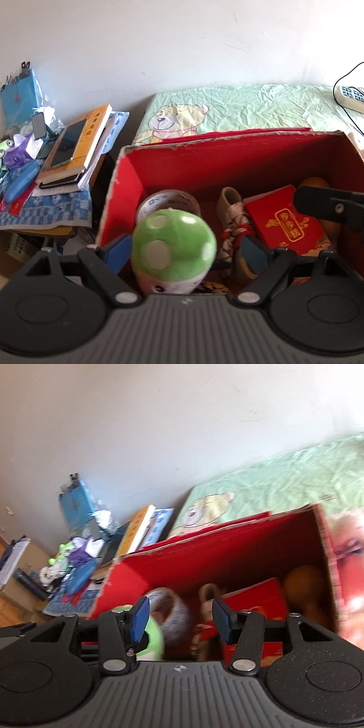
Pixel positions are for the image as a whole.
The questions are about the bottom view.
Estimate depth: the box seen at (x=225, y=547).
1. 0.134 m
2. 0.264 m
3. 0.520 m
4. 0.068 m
2.
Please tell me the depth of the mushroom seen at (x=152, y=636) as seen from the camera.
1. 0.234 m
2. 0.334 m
1.
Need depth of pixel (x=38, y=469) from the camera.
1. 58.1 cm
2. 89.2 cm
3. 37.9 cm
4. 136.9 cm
2.
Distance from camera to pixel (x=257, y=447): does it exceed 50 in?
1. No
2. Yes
1.
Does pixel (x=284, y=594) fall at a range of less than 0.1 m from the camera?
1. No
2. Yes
1.
